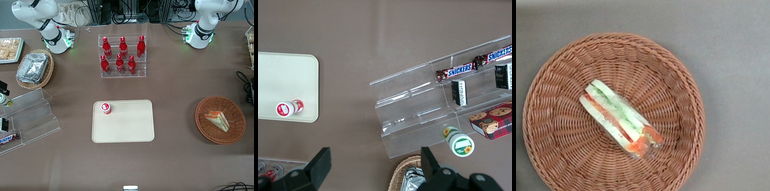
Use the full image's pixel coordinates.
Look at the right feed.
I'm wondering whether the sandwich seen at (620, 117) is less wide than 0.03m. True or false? False.
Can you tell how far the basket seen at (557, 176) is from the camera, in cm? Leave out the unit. 60.4
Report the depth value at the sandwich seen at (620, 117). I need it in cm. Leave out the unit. 51.9
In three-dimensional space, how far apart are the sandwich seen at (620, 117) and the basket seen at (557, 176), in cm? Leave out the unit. 16.7
